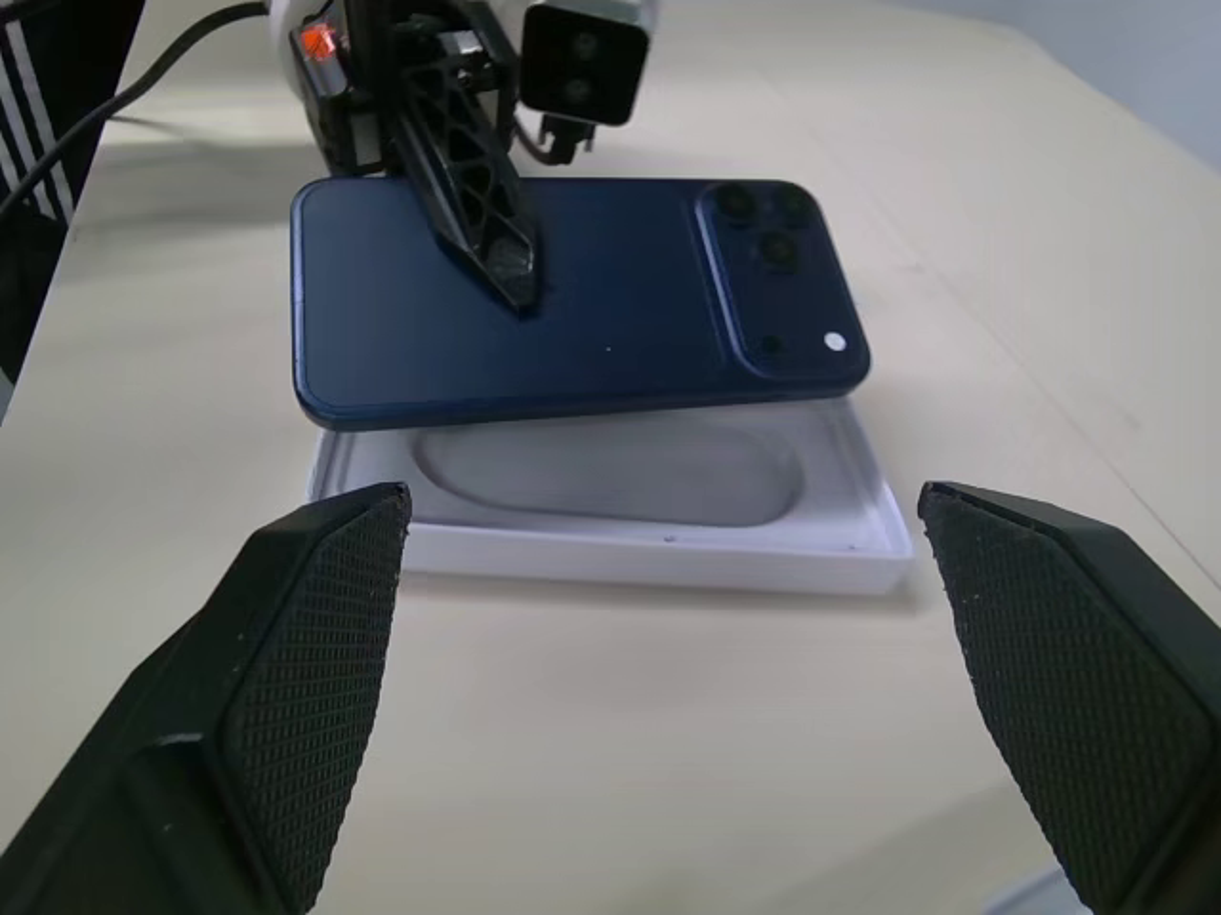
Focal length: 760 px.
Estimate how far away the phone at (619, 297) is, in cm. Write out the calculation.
Actual size: about 15.5 cm
Opposite edges: (294, 305), (848, 293)
Apparent size = sqrt((848 - 294)^2 + (305 - 293)^2) = 554 px
Depth = focal length * actual size / apparent size = 760 * 15.5 / 554 = 21.3 cm
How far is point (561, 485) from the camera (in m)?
0.235
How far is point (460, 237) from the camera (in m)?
0.196
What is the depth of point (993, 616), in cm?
8.3
